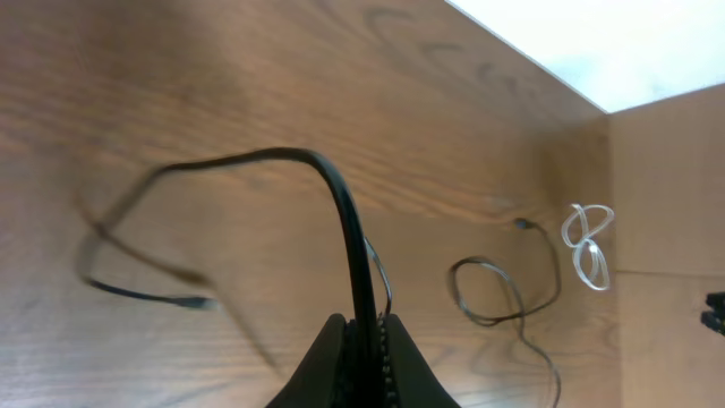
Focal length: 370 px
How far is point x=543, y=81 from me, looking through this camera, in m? 0.752 m
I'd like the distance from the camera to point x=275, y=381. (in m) 0.359 m
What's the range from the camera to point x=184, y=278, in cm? 31.7 cm
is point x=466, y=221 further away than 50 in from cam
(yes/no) no
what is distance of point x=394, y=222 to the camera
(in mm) 472 mm
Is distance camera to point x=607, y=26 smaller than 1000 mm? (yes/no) yes
